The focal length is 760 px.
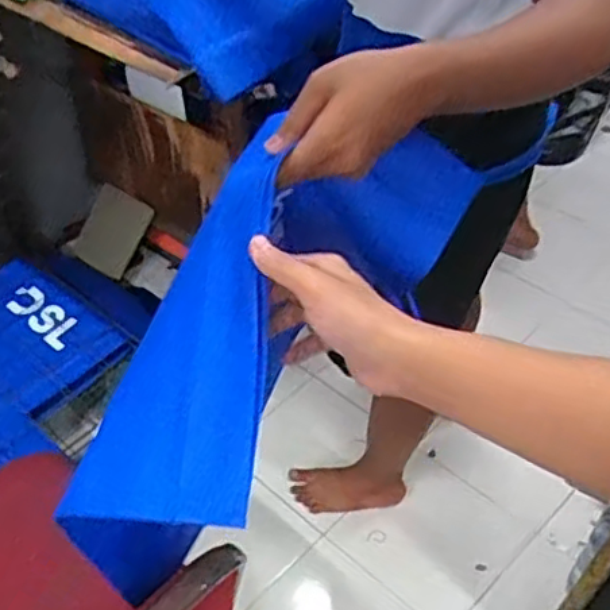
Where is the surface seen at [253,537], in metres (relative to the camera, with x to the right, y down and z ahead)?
(-0.106, 0.473, 1.521)

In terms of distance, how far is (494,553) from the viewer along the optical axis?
60.54 inches

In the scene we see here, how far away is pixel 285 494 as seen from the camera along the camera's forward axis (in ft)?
5.344

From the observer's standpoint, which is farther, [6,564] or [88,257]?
[88,257]

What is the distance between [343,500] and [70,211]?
1043 millimetres

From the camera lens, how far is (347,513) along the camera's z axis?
5.143 feet

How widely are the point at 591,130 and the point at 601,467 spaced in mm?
2074

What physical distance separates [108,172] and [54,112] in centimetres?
20.8

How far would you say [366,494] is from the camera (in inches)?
61.97

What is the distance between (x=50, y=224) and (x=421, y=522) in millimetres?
1204

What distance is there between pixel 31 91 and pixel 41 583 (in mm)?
1230

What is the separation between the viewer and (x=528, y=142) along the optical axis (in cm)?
107.1

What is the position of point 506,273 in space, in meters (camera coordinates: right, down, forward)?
(0.536, -0.081, 2.160)

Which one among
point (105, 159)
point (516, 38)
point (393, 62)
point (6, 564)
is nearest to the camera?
point (393, 62)

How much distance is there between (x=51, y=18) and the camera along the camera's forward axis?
1.576 meters

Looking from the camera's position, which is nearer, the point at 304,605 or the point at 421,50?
the point at 421,50

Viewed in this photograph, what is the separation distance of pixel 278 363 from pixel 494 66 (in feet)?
0.895

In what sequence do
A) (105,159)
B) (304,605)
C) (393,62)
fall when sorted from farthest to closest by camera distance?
(105,159)
(304,605)
(393,62)

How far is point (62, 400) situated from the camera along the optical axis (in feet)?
5.429

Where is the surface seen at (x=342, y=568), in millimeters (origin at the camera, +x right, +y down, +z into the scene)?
(73, 531, 1524)

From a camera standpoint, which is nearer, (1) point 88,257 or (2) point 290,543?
(2) point 290,543

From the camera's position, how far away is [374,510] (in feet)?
5.122

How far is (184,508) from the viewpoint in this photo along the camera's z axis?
1.556 feet
